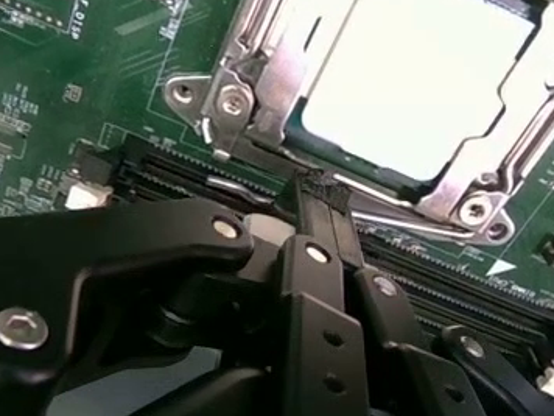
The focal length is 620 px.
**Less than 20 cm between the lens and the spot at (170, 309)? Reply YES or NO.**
YES

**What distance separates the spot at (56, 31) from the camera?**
15.0 cm

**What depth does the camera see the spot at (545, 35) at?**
14.3 cm

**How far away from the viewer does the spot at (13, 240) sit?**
8.4 cm

